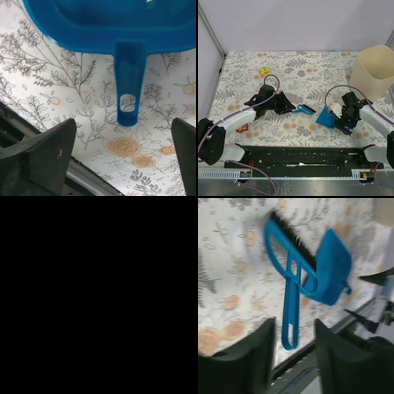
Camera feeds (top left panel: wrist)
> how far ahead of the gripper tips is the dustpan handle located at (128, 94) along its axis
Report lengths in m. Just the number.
0.016
